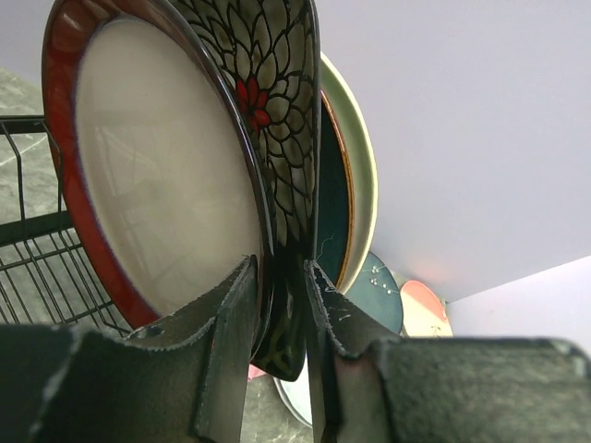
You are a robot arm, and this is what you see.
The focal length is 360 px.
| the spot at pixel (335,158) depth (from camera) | 6 inches |
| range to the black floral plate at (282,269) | 7 inches |
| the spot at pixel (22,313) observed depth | 15 inches |
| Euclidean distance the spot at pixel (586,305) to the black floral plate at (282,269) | 36 inches |
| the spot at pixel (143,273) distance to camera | 10 inches |
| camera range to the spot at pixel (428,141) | 23 inches |
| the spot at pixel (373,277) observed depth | 32 inches |
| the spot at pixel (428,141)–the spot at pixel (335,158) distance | 19 inches |
